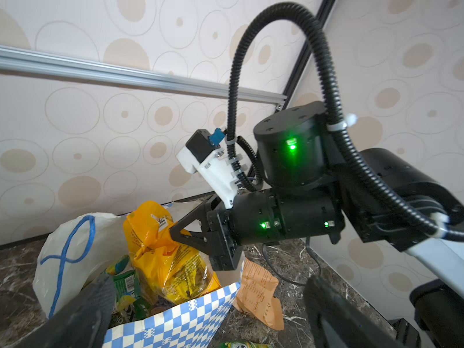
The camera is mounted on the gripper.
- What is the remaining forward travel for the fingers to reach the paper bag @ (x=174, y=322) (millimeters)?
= 88
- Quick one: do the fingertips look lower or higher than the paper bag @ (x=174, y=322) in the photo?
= higher
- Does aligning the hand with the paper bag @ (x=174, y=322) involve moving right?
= no
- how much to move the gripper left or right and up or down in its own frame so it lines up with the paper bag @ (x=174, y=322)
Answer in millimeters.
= left 45, down 194
